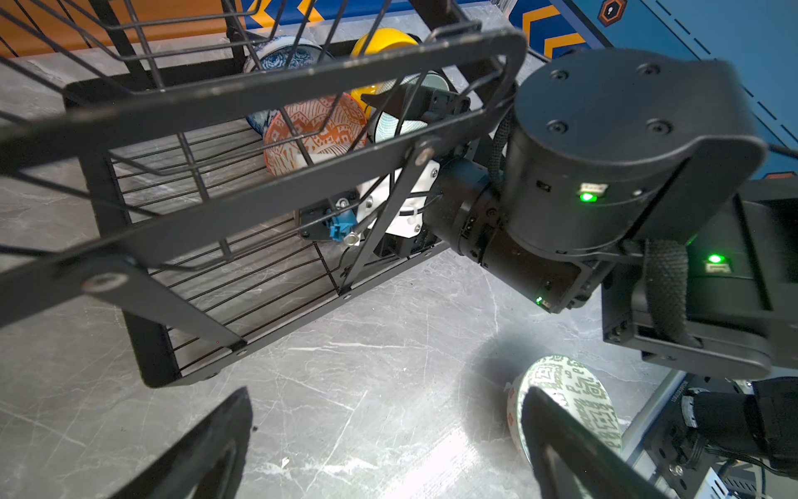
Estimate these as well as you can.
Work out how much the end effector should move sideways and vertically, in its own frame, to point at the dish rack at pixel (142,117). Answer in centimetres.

left 5 cm / up 8 cm

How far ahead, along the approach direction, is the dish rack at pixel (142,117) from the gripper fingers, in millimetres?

6 mm

